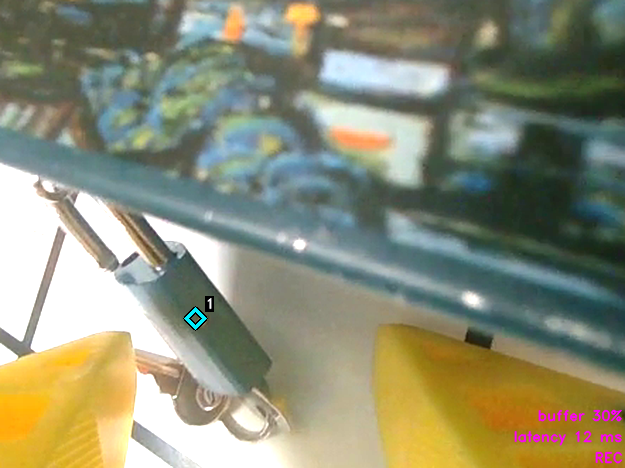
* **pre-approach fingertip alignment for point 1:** Left 0.009 m; up 0.010 m
